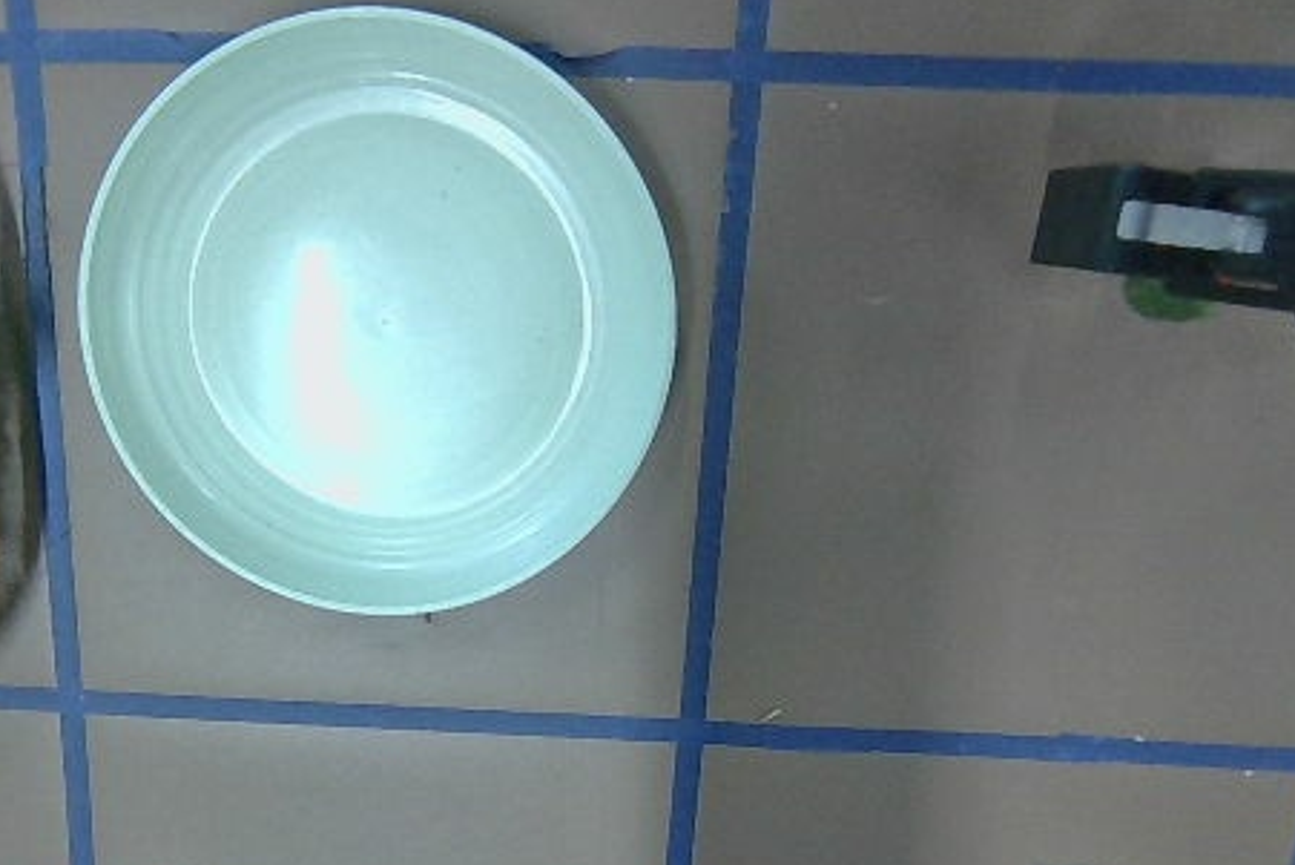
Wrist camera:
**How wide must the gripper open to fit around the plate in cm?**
19.6 cm.

